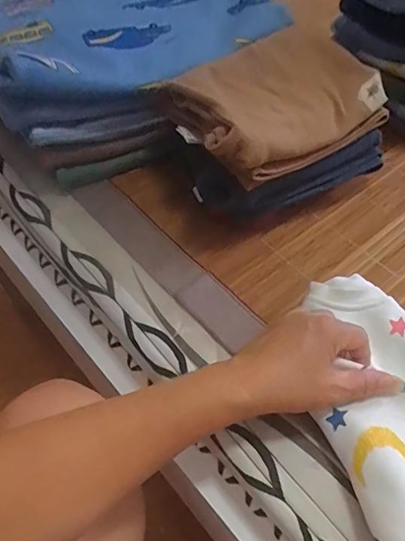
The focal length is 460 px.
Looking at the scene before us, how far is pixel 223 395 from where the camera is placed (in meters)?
0.32

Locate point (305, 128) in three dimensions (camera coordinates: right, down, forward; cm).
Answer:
(10.2, -13.8, 45.8)

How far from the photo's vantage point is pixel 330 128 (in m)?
0.47

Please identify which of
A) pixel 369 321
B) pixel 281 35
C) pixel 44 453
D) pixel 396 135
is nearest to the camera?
pixel 44 453

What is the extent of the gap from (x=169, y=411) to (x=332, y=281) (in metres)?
0.21

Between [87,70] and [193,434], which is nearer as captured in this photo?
[193,434]

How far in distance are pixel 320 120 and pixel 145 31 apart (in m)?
0.22

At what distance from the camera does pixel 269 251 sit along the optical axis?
490mm

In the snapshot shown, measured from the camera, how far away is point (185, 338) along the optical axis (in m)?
0.43

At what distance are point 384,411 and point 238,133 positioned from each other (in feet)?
0.84

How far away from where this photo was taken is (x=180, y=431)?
0.32 metres

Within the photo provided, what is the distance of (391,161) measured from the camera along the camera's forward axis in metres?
0.58

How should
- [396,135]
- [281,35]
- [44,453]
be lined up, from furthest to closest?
[396,135] > [281,35] > [44,453]

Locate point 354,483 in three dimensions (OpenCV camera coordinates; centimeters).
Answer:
(11.2, 15.6, 32.5)

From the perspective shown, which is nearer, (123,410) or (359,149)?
(123,410)

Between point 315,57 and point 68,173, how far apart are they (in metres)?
0.29

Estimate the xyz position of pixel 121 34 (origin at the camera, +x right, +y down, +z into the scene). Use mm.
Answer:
(-85, -249, 513)

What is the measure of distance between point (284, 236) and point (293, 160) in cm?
8.3

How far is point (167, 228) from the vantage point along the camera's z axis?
511mm

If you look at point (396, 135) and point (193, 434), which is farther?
point (396, 135)

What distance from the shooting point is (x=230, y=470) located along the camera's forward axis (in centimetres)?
39.7

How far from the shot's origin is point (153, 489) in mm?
760

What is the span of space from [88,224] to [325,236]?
0.879 feet
